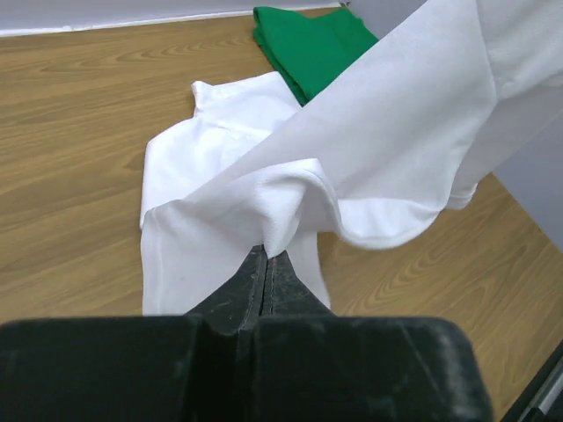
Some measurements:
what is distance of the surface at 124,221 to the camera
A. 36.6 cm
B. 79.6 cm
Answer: A
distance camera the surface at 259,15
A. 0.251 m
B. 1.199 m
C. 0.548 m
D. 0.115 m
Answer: C
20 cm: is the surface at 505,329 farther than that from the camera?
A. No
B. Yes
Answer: B
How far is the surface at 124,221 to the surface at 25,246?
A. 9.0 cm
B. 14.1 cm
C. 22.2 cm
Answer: A
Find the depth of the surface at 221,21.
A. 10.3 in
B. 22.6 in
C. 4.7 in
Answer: B
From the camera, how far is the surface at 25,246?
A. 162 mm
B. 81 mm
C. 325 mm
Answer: C
